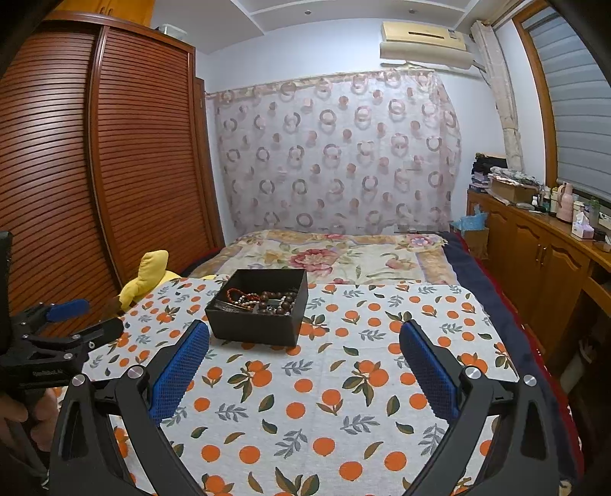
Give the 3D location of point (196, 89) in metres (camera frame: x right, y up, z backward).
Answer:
(-0.676, 1.054, -1.074)

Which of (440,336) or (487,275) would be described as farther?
(487,275)

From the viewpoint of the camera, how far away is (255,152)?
2.062m

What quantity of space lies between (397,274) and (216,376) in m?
0.911

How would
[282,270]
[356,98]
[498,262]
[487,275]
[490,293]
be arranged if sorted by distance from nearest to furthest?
[282,270]
[490,293]
[487,275]
[498,262]
[356,98]

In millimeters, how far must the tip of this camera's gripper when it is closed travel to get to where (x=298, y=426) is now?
150

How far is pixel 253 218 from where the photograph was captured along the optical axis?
2343 millimetres

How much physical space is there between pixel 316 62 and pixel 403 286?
2.214m

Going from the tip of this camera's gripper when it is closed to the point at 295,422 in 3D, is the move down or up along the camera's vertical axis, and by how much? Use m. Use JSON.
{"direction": "down", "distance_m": 0.133}

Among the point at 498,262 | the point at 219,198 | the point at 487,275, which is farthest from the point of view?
the point at 219,198

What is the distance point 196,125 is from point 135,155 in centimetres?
51.4

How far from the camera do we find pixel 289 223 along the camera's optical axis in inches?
89.89

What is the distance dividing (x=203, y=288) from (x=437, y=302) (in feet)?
1.516

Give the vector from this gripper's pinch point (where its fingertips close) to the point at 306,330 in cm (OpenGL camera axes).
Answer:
(0.3, -7.0, -20.6)

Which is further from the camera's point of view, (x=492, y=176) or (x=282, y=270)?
(x=492, y=176)

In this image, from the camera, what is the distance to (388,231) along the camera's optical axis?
2.111 metres

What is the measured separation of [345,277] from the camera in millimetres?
1032

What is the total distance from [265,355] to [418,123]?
2143 mm

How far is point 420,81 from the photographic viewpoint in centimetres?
145.5

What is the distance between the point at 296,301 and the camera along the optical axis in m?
0.317

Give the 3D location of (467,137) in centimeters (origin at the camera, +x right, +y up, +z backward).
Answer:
(150.3, 110.7, -156.0)

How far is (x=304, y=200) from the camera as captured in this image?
7.090 ft

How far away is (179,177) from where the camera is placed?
1.098m

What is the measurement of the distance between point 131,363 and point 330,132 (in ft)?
6.918

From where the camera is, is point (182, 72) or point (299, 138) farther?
point (299, 138)

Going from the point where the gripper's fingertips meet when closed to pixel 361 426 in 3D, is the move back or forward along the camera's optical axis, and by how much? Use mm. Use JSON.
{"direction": "forward", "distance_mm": 56}

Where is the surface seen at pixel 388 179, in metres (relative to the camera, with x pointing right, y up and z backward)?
(0.745, 0.694, -1.919)
